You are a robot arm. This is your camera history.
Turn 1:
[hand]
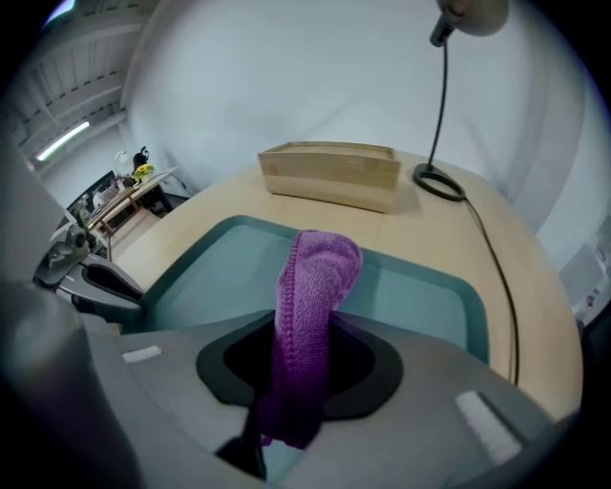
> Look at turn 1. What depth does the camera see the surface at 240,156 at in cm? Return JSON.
{"value_cm": 99.3}
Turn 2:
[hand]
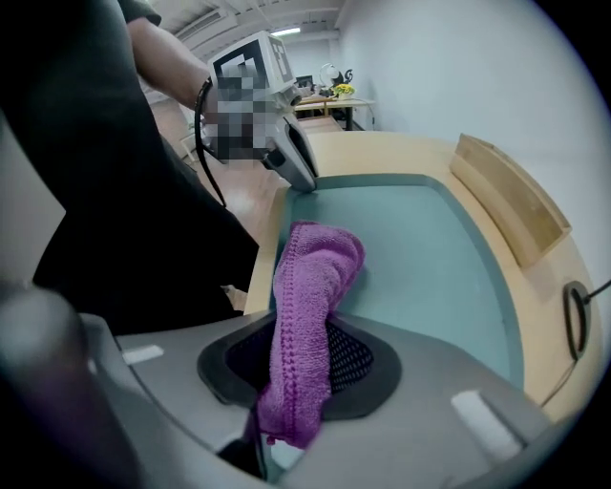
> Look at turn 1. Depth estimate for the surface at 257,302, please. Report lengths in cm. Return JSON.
{"value_cm": 12.3}
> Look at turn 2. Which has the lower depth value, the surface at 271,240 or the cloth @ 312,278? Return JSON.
{"value": "cloth @ 312,278"}
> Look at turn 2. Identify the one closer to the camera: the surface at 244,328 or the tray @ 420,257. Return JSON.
{"value": "surface at 244,328"}
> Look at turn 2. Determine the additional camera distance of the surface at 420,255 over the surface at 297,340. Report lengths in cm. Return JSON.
{"value_cm": 5.2}
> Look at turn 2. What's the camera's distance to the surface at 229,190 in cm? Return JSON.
{"value_cm": 182.8}
